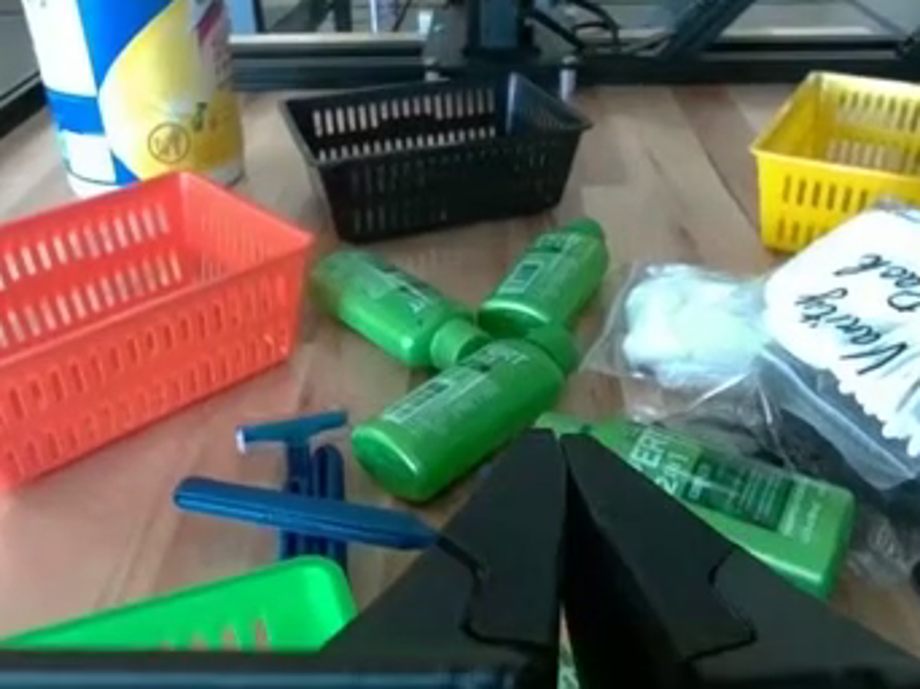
Operator: Find the green Pert bottle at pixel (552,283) in the camera frame (x right, y down, z forward) and report its coordinates in centimetres.
Robot: (3.3, -2.3, 38.4)
